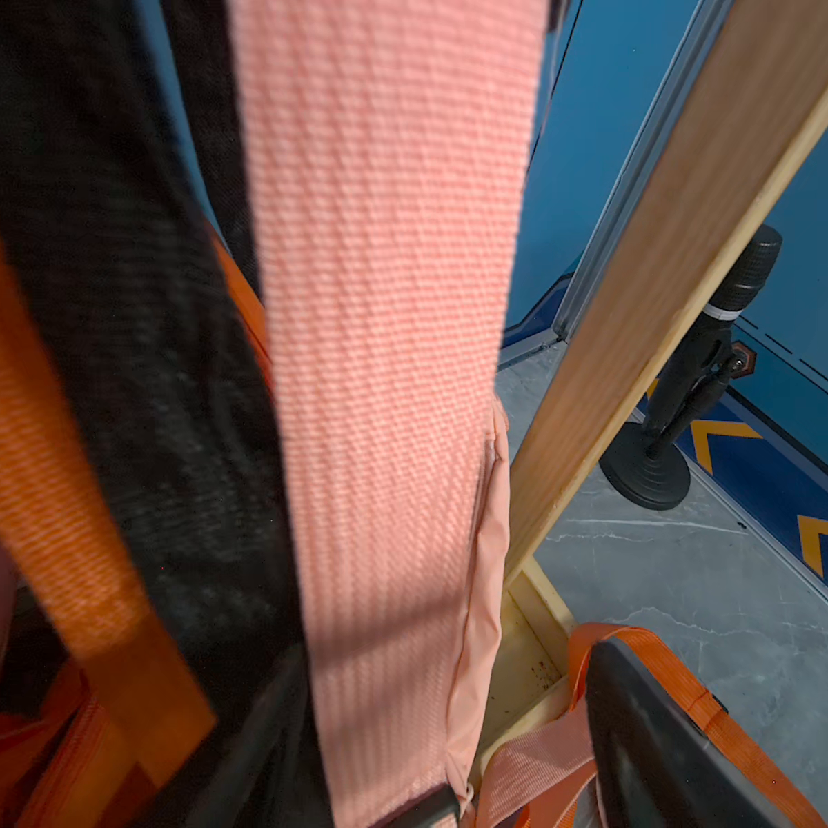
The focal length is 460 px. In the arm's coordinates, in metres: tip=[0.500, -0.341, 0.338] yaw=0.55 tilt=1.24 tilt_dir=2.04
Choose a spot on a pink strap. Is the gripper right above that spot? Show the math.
Pink strap: pixel (388, 90)
Spot straight below the gripper: (348, 813)
Gap right in the image ≈ -0.027 m, after correcting for the viewing angle (in raw pixels, the point is right of the landing spot)
Gap up in the image ≈ 0.027 m
Image right, in the arm's axes = (cos(yaw), sin(yaw)) = (cos(0.55), sin(0.55)) = (0.853, 0.523)
Image up, in the arm's axes = (-sin(yaw), cos(yaw)) = (-0.523, 0.853)
Move = gap right × image right + gap up × image up = -0.027 × (0.853, 0.523) + 0.027 × (-0.523, 0.853) = (-0.037, 0.009) m
New position = tip + move = (0.500, -0.341) + (-0.037, 0.009) = (0.463, -0.332) m
Distance to move = √((-0.037)² + 0.009²) = 0.038 m
Lined up (within 0.02 m)? 0.038 ≥ 0.02, so no
